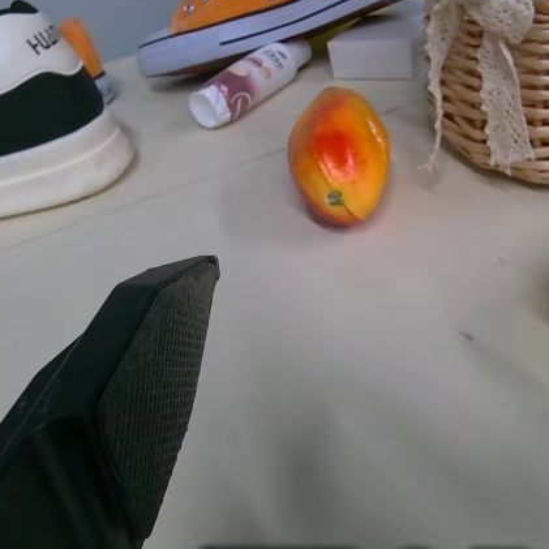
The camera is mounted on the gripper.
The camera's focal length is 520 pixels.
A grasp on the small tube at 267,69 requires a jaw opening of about 1.4 in.
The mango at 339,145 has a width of 2.0 in.
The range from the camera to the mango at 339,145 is 9.7 in.
